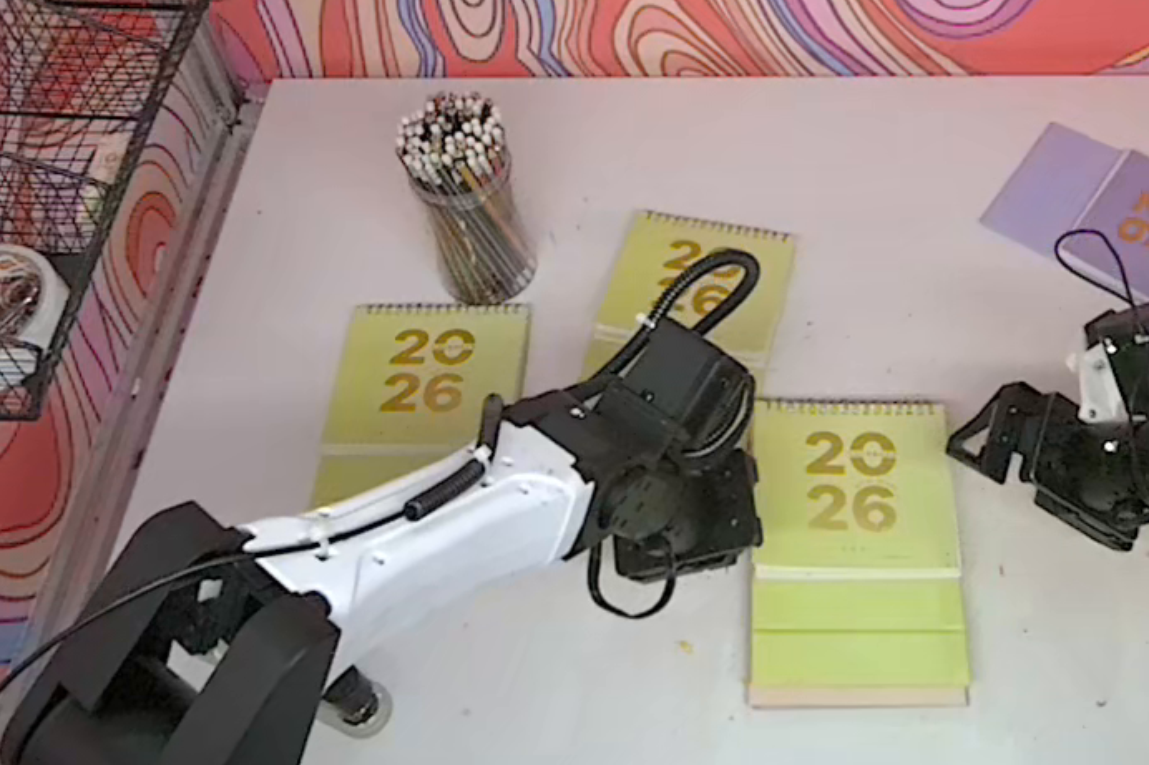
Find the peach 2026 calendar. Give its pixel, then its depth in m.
(764, 697), 0.849 m
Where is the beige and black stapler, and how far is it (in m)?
(347, 701), 0.814 m
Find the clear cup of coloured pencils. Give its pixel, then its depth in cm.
(455, 148), 92.7 cm
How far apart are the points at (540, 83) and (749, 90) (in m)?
0.217
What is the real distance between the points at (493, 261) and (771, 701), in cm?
41.7
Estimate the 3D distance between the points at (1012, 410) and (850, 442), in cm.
16.3
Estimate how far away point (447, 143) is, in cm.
92.8
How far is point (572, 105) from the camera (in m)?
1.258
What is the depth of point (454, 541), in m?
0.533
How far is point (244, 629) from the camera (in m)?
0.481
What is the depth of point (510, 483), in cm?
58.4
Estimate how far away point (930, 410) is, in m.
0.951
